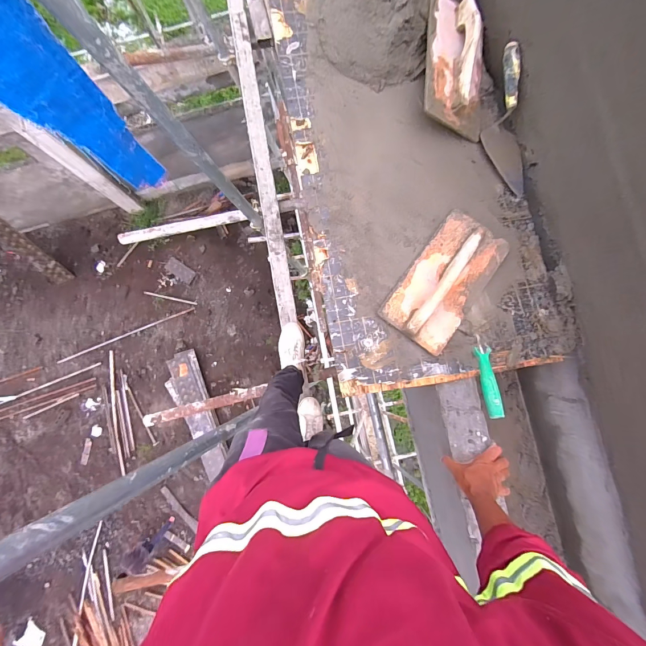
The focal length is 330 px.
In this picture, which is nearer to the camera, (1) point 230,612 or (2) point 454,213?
(1) point 230,612

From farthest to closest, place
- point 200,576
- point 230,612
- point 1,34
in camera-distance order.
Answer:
1. point 1,34
2. point 200,576
3. point 230,612

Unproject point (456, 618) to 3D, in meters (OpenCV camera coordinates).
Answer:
(0.083, 0.185, 0.205)

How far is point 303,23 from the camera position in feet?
2.463

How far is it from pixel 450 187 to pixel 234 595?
0.798 metres

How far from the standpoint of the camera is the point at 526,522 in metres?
0.938

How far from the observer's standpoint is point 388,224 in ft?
2.382

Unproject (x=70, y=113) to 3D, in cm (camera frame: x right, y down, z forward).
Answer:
(-57.7, -47.9, 75.1)

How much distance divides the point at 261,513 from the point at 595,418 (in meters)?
0.746

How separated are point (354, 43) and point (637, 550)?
120.9 cm

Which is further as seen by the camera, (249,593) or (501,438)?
(501,438)

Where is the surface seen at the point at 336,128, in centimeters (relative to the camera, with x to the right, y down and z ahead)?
(3.0, -43.4, 73.2)

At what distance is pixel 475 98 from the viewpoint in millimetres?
752

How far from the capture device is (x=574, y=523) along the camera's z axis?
86.5cm

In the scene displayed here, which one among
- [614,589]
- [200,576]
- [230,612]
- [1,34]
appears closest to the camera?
[230,612]

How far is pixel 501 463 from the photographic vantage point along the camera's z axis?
67.5cm

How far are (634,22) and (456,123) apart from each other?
0.285 meters

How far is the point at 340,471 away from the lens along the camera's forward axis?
1.636 ft

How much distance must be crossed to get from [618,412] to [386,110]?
79.6 centimetres

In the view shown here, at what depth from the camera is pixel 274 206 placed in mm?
1440

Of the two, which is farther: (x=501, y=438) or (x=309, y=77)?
(x=501, y=438)

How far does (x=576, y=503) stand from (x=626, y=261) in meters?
0.648

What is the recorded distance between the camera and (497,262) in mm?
698
